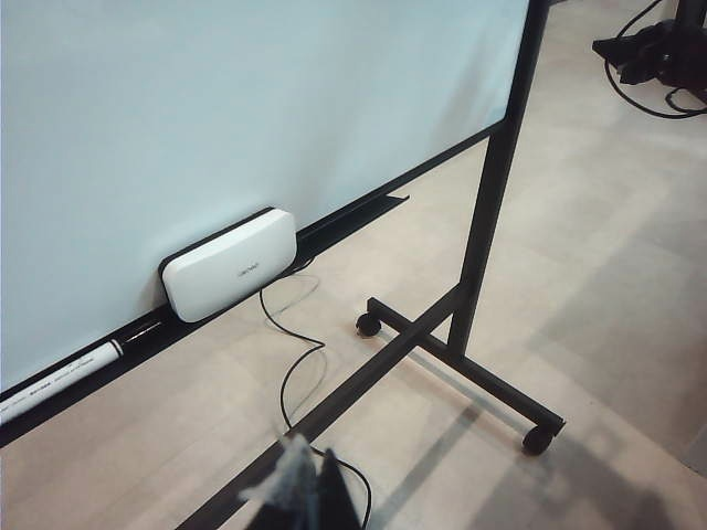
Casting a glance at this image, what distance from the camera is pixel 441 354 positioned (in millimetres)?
1168

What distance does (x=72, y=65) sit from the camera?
0.298 meters

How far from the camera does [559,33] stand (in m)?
3.502

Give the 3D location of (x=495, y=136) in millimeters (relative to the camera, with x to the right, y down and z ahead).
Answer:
(211, -208, 803)

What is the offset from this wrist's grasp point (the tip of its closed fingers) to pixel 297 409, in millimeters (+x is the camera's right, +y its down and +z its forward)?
(-141, 290, 1058)

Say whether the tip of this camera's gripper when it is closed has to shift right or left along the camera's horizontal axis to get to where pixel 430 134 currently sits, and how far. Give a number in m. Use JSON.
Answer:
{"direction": "right", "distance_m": 0.094}

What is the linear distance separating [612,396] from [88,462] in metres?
1.171

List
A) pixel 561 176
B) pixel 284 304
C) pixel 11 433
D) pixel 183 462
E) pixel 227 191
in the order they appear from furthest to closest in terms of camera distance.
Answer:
1. pixel 561 176
2. pixel 284 304
3. pixel 183 462
4. pixel 227 191
5. pixel 11 433

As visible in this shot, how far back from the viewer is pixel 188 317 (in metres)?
0.423

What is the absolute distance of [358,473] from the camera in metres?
1.035

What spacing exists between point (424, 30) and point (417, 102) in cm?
7.6

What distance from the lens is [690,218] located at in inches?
70.12

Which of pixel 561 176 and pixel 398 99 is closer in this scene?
pixel 398 99

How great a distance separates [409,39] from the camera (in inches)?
20.39

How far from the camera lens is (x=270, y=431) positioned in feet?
3.641

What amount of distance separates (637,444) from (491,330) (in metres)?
0.419

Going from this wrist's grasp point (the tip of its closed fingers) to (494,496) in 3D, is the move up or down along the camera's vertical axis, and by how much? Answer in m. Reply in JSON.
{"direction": "down", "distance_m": 0.420}

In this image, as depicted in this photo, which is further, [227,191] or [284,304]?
[284,304]

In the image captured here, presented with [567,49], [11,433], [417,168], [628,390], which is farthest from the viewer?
[567,49]

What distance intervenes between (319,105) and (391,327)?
2.804ft

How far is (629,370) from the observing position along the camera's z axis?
1249 millimetres

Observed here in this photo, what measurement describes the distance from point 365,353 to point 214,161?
0.935 meters

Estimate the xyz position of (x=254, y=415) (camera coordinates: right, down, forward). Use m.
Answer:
(-0.246, 0.339, 1.140)

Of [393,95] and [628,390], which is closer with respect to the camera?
[393,95]

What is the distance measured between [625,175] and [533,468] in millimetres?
1427

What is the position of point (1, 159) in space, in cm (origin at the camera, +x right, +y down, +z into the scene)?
(-21.1, -6.2, 29.3)

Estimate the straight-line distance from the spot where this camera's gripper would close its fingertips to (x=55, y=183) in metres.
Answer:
0.308
